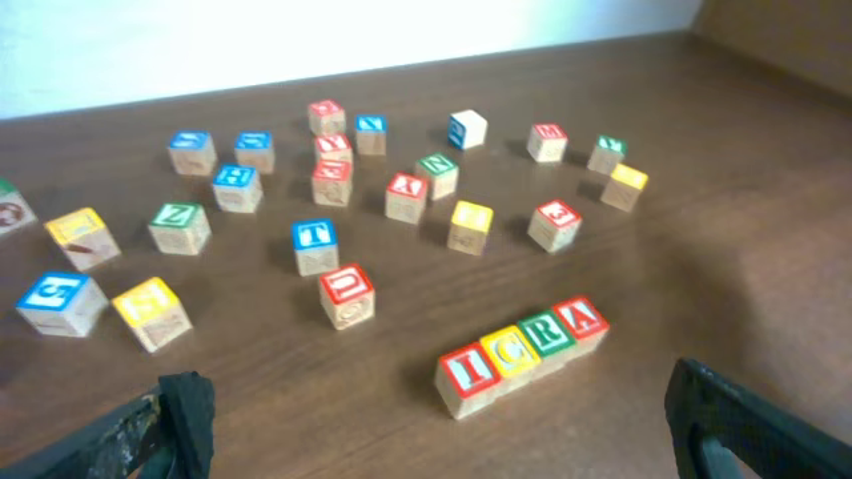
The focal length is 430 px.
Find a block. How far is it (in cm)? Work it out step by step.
Location: (63, 304)
Edge pixels: (39, 331), (91, 280)
Size in the image = √((91 - 39)² + (331 - 280)²) = 73 px
Actual size ≈ 4.6 cm
Distance from the camera = focal length · actual size / size in the image = 430 · 4.6 / 73 = 27.1 cm
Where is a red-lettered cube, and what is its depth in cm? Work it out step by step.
Location: (469, 378)
Edge pixels: (454, 352), (482, 408)
Size in the image = √((482 - 454)² + (408 - 352)²) = 63 px
Actual size ≈ 4.0 cm
Distance from the camera = focal length · actual size / size in the image = 430 · 4.0 / 63 = 27.3 cm
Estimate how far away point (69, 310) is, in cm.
27.4
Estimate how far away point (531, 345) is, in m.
0.283
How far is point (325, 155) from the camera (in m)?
0.417
